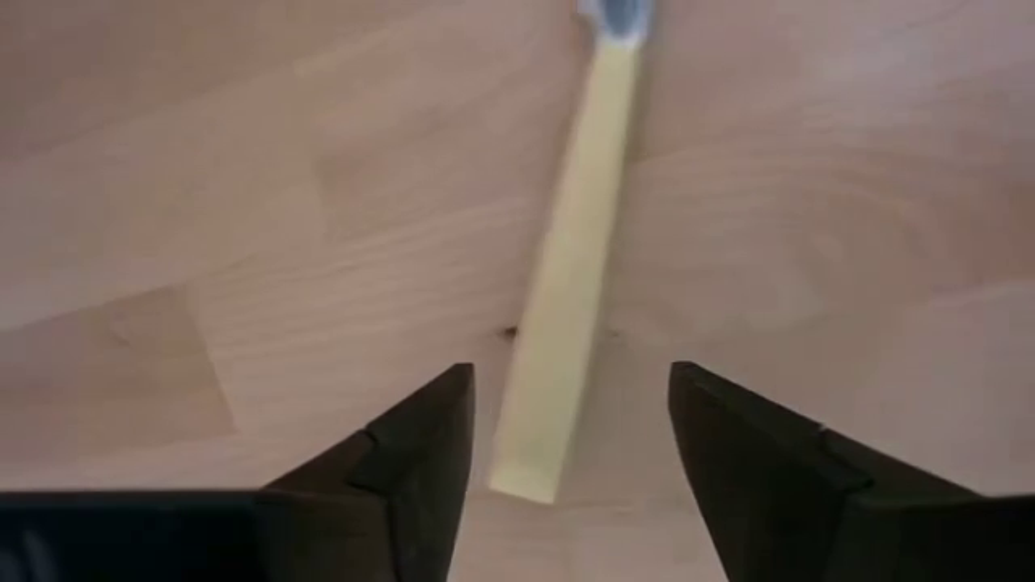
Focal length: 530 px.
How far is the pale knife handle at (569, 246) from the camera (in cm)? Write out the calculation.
True size ≈ 1.7 cm
Edge pixels: (542, 241), (609, 254)
Size in pixels = √((609 - 542)² + (254 - 241)²) = 68 px
Depth = focal length × true size / size in pixels = 530 × 1.7 / 68 = 13.2 cm
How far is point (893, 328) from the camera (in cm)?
12.9
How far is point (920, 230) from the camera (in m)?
0.123
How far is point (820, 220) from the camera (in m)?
0.126
